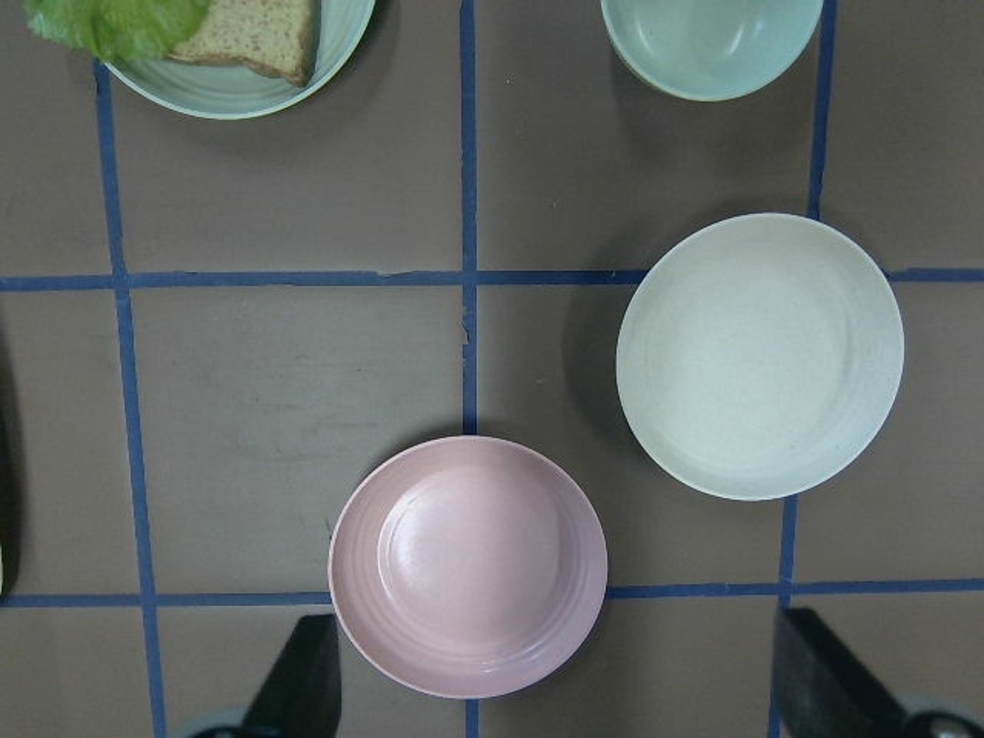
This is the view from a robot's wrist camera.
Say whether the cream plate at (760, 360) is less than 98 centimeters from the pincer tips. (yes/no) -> Yes.
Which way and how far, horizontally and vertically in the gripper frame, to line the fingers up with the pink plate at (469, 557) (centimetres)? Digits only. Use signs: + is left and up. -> (3.5, -12.4)
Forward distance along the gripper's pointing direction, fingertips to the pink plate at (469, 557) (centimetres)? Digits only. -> 36.5
